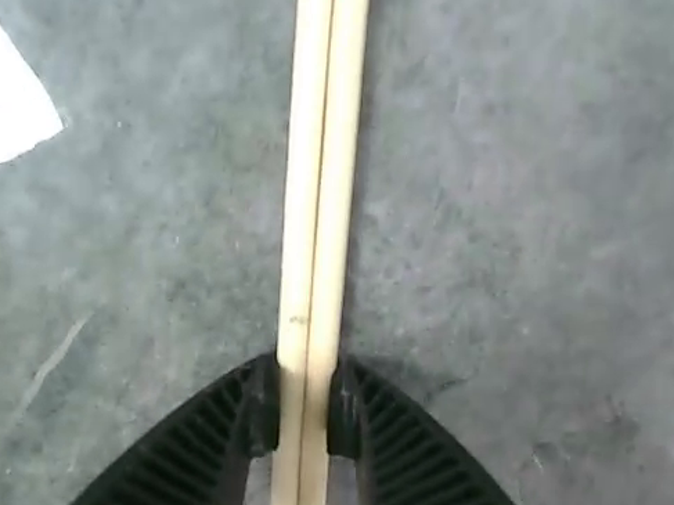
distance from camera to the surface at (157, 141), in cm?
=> Approx. 10.3 cm.
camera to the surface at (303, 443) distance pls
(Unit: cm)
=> Approx. 11.7 cm.
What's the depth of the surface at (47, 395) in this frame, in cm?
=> Approx. 11.4 cm.
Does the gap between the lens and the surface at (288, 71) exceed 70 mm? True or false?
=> True.
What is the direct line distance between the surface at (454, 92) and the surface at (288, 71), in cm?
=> Approx. 2.7 cm.
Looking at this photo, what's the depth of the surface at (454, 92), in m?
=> Approx. 0.103 m.
